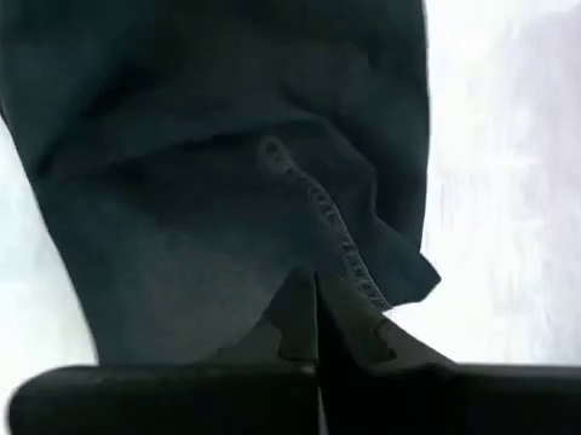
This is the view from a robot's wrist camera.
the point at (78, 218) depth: 253 millimeters
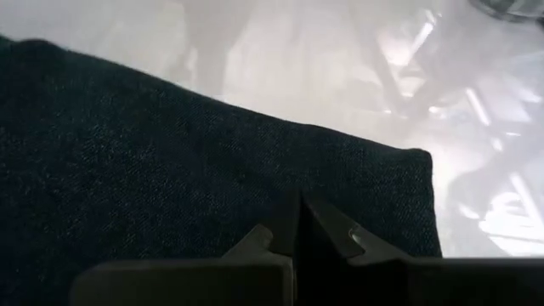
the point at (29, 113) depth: 131 millimeters
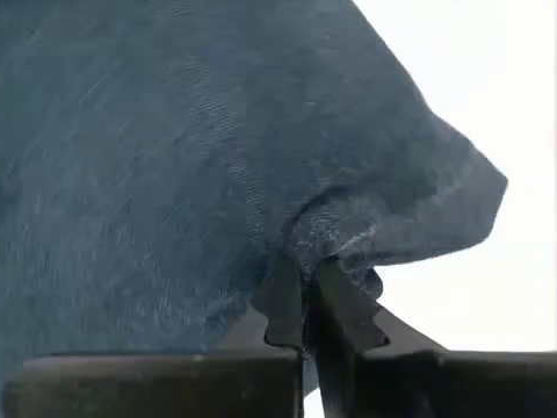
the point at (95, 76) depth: 111 millimeters
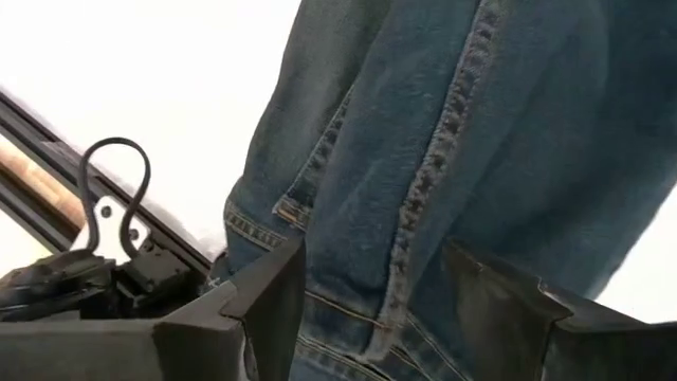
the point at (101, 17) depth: 267 millimeters
